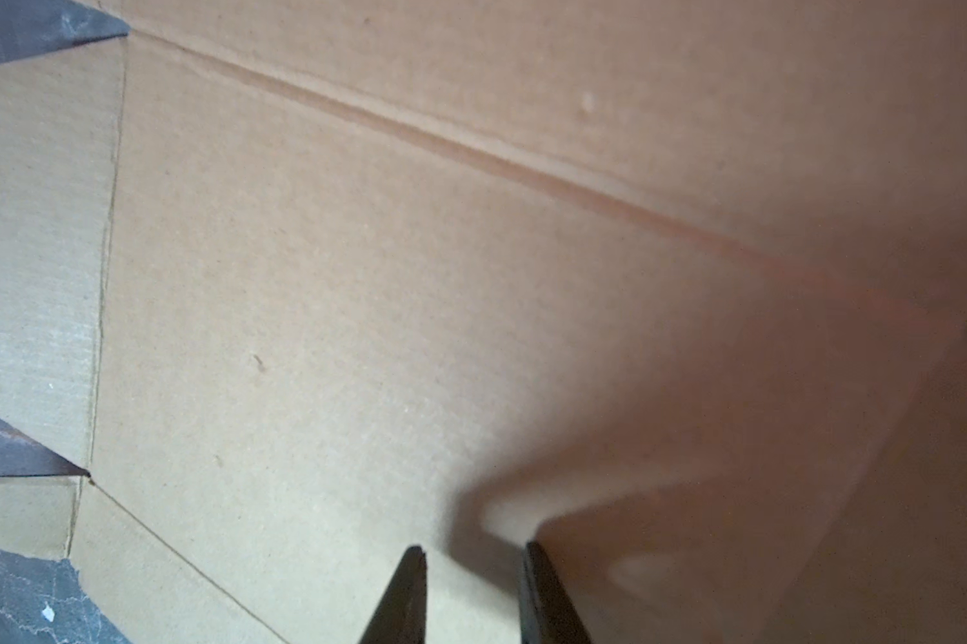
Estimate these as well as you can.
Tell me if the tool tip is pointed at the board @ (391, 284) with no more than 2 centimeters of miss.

no

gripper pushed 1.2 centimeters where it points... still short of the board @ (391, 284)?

yes

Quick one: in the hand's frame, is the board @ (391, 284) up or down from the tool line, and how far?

up: 5.1 centimeters

